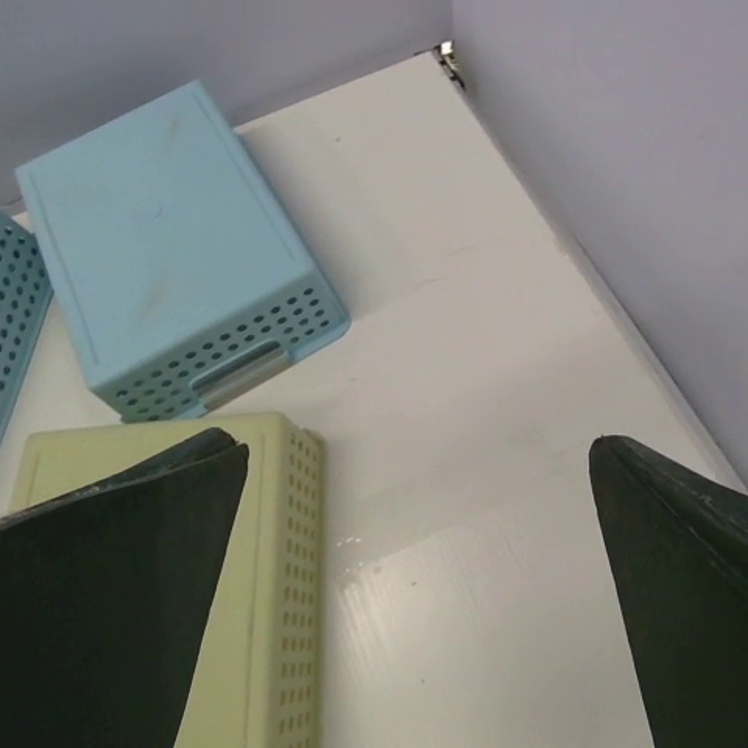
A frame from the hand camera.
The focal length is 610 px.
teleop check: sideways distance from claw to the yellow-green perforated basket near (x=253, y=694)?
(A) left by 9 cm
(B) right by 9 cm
A
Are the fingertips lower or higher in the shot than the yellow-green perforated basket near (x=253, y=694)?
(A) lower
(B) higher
B
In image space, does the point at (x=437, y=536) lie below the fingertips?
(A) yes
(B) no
A
